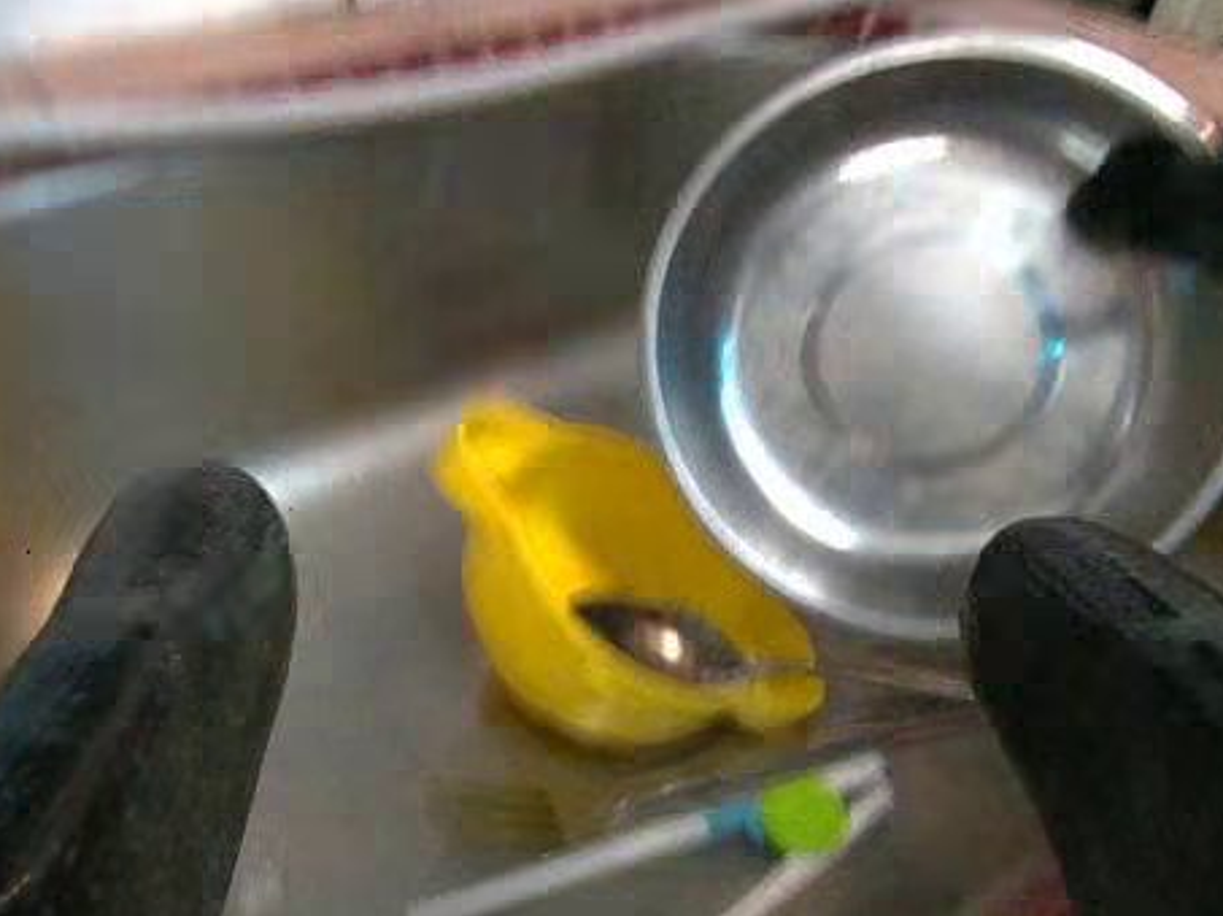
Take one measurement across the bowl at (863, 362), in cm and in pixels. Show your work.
True span ≈ 13.2 cm
Endpoints: (662, 445), (1129, 254)
Apparent span = √((1129 − 662)² + (445 − 254)²) = 505 px
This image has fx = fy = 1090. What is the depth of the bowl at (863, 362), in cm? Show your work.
Distance = focal length × true span ÷ apparent span = 1090 × 13.2 ÷ 505 = 28.5 cm
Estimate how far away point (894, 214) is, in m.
0.304
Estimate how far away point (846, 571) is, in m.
0.310
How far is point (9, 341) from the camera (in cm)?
34.4
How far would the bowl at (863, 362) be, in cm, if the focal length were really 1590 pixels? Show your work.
Distance = focal length × true span ÷ apparent span = 1590 × 13.2 ÷ 505 = 41.6 cm
